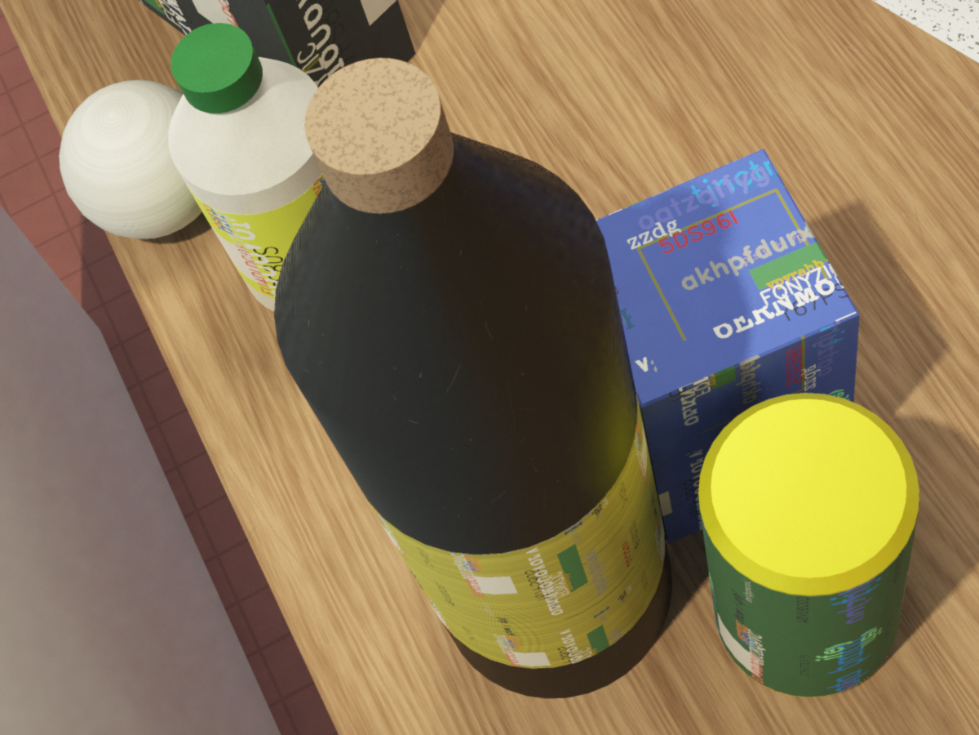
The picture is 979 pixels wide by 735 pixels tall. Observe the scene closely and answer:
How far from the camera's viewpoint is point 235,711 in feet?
4.115

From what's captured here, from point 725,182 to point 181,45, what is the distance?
0.200 meters

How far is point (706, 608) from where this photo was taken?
2.056ft

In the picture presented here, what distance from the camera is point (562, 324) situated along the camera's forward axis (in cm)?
41.1

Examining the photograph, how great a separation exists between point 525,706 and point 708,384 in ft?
0.518

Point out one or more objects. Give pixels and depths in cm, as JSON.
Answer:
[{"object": "box", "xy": [723, 316], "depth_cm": 53.9}, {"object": "bottle", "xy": [477, 384], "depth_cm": 40.5}]

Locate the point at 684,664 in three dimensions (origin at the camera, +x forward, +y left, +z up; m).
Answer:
(0.619, -0.071, -0.108)

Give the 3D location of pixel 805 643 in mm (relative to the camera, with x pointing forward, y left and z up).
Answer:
(545, -102, -89)

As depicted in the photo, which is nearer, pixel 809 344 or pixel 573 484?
pixel 573 484

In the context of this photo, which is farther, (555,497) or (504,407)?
(555,497)

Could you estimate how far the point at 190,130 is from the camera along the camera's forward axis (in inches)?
24.33

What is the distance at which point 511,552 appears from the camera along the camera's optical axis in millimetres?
483

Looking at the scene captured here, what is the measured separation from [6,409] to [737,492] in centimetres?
62.7

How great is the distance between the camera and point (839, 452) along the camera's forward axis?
51.5 centimetres

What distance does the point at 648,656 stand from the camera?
62.2cm

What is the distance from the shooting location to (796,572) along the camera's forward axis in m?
0.501

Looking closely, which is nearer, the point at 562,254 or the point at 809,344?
the point at 562,254

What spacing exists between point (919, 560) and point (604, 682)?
0.408ft
